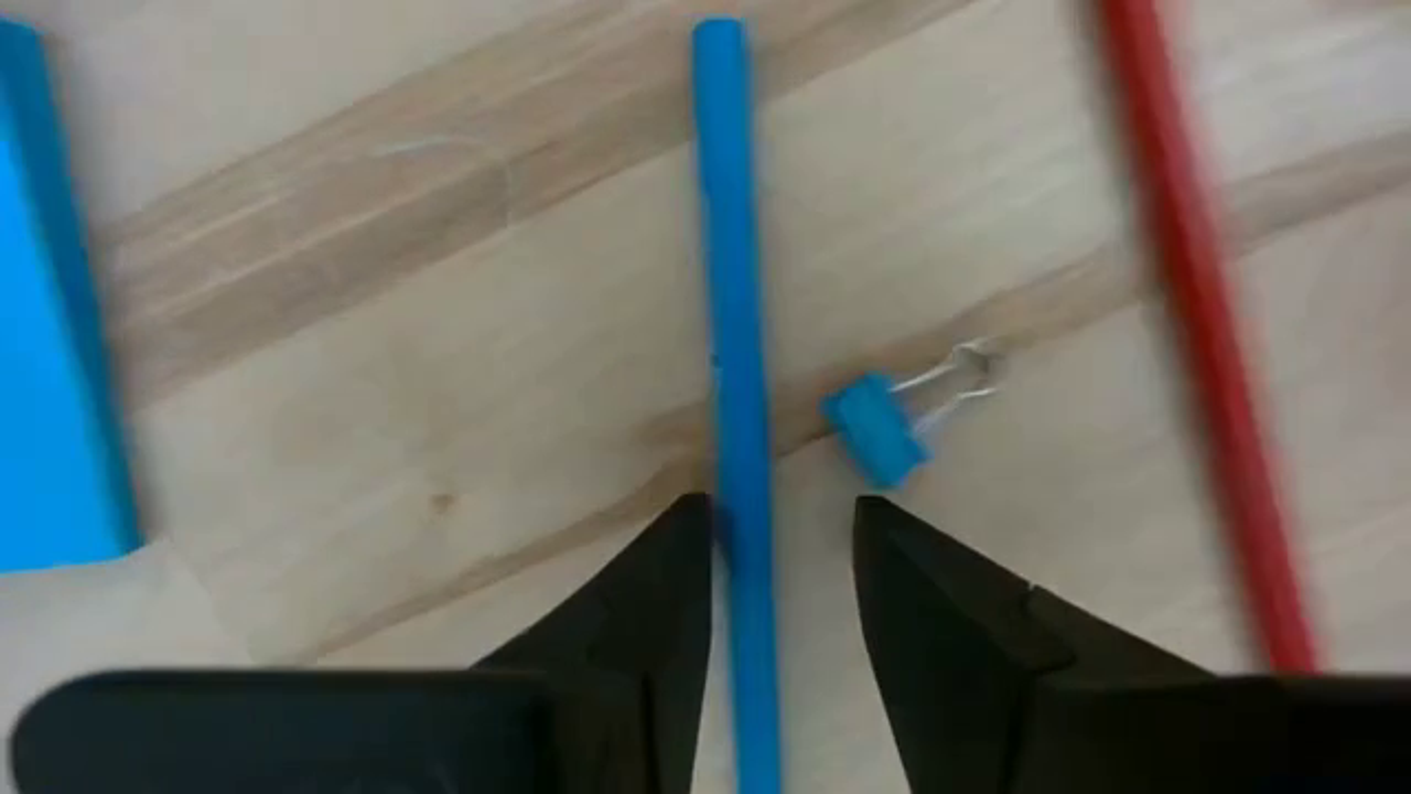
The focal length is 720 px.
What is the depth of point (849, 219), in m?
0.099
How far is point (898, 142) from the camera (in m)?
0.096
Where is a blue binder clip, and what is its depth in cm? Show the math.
Position in the image: (869, 417)
Edges: (850, 450), (996, 355)
Apparent size = √((996 - 850)² + (450 - 355)²) = 174 px
Real size ≈ 2.6 cm
Distance from the camera = focal length · real size / apparent size = 720 · 2.6 / 174 = 10.8 cm
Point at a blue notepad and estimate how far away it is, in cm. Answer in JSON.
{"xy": [67, 495], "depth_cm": 10.1}
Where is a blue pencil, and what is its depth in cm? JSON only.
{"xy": [717, 43], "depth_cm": 9.1}
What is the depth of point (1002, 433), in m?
0.105
